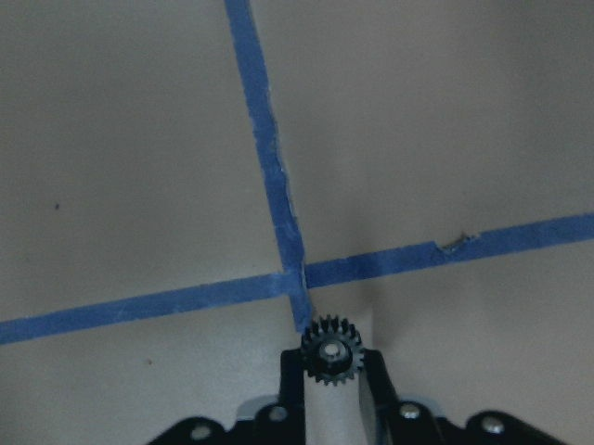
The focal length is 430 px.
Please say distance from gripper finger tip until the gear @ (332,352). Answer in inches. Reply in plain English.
The gear @ (332,352) lies roughly 0.5 in from the fingertips.
